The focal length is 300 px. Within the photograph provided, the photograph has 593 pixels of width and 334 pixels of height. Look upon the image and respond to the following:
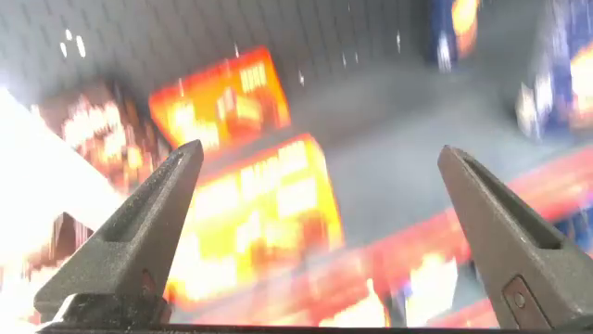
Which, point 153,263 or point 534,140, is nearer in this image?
point 153,263

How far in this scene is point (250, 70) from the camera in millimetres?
417

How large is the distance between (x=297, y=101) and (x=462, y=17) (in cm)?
24.9

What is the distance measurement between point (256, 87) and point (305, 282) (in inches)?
10.67

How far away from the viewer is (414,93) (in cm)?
42.6

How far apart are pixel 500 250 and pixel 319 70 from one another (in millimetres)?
438

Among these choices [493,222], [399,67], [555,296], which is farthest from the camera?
[399,67]

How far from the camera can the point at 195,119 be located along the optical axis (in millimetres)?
421

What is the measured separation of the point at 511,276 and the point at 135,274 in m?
0.097

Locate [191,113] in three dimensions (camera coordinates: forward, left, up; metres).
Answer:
(0.418, 0.147, 0.081)

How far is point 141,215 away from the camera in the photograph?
0.084 m

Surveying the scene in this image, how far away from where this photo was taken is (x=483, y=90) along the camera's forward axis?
0.394 metres

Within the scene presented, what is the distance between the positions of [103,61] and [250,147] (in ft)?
0.699

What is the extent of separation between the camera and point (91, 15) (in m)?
0.343

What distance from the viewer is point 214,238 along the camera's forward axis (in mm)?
300

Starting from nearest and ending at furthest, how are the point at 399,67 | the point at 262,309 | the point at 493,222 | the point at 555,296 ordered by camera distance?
the point at 555,296
the point at 493,222
the point at 262,309
the point at 399,67

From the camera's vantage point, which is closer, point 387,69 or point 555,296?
point 555,296

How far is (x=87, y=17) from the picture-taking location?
1.123 feet

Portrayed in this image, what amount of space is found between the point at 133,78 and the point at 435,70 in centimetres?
42.9

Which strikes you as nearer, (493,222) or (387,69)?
(493,222)

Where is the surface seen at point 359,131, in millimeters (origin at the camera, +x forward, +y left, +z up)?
(401, -82, 54)

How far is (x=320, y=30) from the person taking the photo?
0.441 meters

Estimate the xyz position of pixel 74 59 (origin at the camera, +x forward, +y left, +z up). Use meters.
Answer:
(0.365, 0.273, 0.138)
